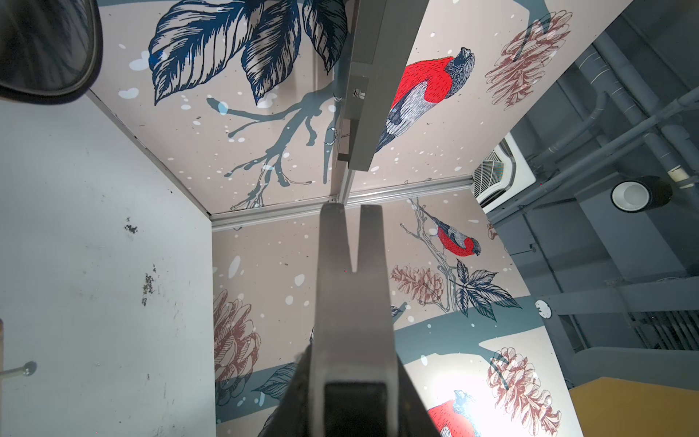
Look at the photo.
The camera is separated from pixel (592, 129) by 1.68 m.
The z-distance from the camera to pixel (250, 389) is 0.65 m.
The segment joining pixel (340, 197) and pixel (620, 145) has a length of 1.80 m.
The distance between the lens and pixel (240, 247) is 0.79 m.
In camera coordinates, pixel (293, 248) has a depth of 0.80 m.
The camera depth at pixel (271, 55) is 0.40 m.
